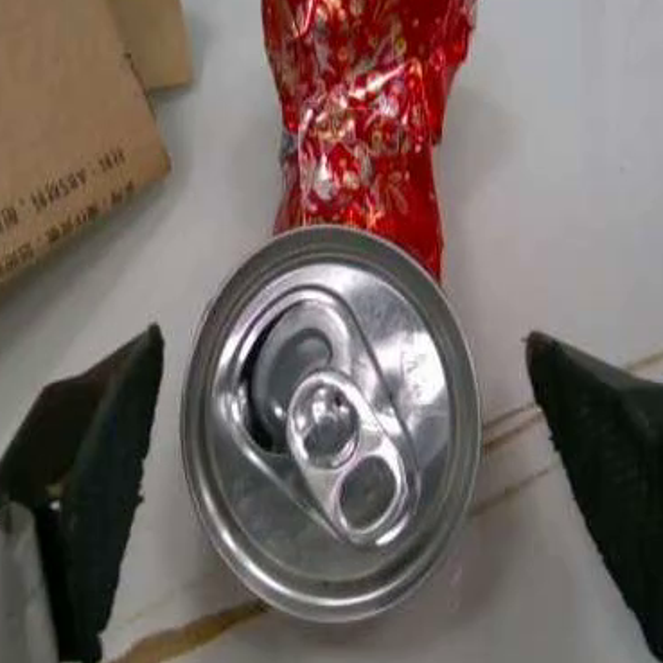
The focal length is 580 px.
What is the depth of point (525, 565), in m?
0.12
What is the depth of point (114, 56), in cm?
17.1
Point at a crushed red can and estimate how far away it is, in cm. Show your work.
Location: (367, 2)
Opposite edges: (275, 81), (444, 105)
Apparent size = sqrt((444 - 275)^2 + (105 - 81)^2) = 171 px
True size: about 4.2 cm
Distance from the camera = focal length * true size / apparent size = 580 * 4.2 / 171 = 14.2 cm
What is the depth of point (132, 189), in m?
0.17
